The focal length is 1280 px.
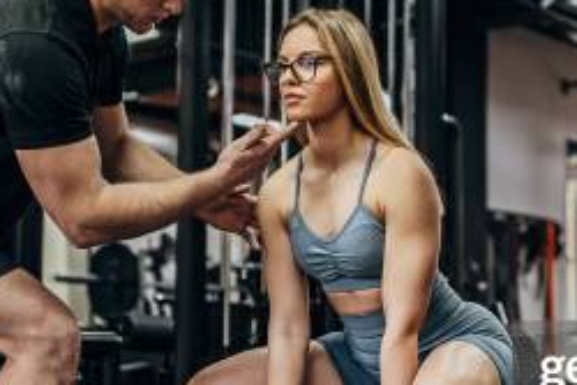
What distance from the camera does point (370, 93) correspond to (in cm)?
234

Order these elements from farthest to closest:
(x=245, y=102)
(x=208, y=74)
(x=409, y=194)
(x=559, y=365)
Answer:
(x=245, y=102), (x=559, y=365), (x=208, y=74), (x=409, y=194)

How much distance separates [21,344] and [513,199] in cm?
766

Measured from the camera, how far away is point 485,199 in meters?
9.01

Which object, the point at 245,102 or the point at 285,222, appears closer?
the point at 285,222

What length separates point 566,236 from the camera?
10.7 metres

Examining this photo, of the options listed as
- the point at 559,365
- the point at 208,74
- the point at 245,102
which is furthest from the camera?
the point at 245,102

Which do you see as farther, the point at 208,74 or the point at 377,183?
the point at 208,74

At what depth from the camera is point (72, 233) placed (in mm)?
2243

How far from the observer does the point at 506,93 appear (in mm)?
9750

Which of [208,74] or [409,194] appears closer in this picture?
[409,194]

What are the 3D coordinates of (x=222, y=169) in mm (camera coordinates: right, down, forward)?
(-113, -40, 2232)

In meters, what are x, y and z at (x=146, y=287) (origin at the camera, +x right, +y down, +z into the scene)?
(-0.87, 0.59, 7.96)

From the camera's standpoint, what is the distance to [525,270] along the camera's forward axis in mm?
9812

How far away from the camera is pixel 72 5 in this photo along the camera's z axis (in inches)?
90.2

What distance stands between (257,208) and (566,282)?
8.90m

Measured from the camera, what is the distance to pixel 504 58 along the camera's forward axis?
9799mm

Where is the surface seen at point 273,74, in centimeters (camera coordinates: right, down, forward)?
(-3, -23, 253)

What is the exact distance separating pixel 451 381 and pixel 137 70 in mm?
4668

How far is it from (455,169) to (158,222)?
284cm

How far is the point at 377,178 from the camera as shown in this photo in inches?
88.9

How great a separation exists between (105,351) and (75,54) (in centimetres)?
240

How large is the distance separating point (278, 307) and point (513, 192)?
754 centimetres
